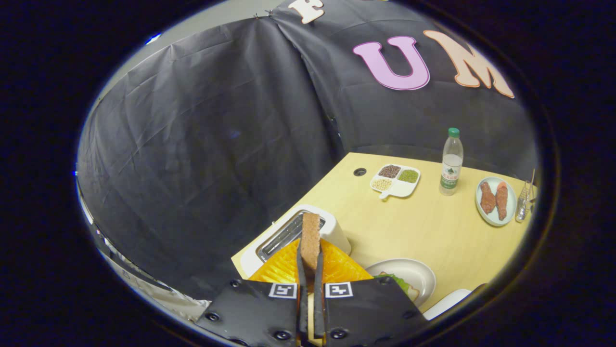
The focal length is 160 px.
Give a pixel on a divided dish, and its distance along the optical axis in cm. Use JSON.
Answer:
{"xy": [395, 181], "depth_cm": 47.8}

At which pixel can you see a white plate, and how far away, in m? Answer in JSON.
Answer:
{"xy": [418, 275], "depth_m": 0.213}

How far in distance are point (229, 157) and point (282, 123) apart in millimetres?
341

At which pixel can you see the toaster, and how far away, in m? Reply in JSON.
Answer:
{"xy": [337, 233], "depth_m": 0.270}

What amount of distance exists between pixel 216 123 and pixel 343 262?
2.507 ft

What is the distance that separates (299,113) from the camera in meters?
0.79

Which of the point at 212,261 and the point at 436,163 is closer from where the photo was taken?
the point at 436,163

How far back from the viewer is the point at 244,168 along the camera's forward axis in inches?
28.17

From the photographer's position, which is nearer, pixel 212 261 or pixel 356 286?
pixel 356 286

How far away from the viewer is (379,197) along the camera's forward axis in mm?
477

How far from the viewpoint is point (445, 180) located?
331mm

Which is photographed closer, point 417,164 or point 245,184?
point 417,164

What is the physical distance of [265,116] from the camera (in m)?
0.72

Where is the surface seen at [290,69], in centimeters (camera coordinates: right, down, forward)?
(-12.1, -70.1, 66.2)

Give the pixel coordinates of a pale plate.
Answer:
[495,200]

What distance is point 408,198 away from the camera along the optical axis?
0.42m

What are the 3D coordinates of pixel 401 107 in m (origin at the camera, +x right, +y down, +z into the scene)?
(0.380, -0.357, 0.534)

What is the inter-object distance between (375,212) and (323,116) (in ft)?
2.25

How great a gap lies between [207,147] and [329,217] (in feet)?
2.10

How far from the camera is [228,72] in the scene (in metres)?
0.52

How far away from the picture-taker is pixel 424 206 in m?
0.37

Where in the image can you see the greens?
(399, 282)

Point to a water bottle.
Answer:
(452, 162)
